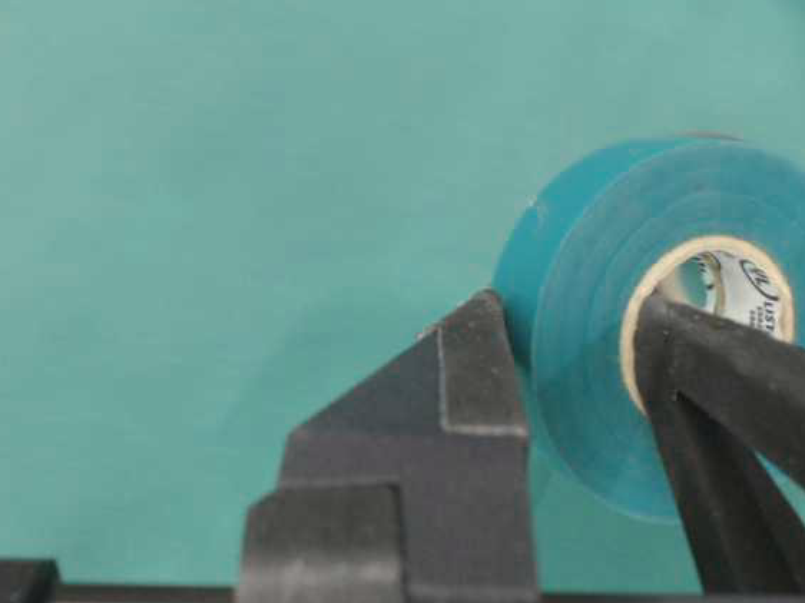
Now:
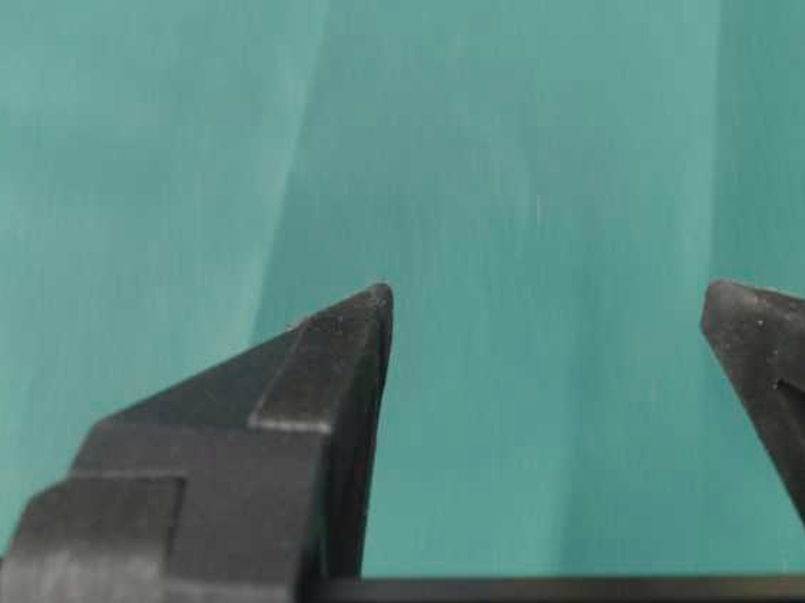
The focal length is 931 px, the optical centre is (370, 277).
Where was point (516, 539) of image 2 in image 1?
out of view
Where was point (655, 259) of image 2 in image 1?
out of view
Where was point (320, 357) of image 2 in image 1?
on the gripper
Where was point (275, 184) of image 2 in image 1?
out of view
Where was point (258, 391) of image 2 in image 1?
on the gripper
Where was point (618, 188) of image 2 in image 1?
out of view
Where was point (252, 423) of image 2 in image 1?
on the gripper
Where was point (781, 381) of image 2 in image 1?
on the gripper
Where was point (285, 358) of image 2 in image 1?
on the gripper
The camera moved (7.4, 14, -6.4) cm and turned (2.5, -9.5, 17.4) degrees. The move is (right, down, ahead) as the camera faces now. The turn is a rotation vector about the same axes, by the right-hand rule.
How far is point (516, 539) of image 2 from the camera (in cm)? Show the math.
Same point in image 1: out of view, so can't triangulate
Depth ~ 23.8 cm
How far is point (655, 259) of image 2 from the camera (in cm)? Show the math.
Same point in image 1: out of view, so can't triangulate
Depth ~ 26.2 cm
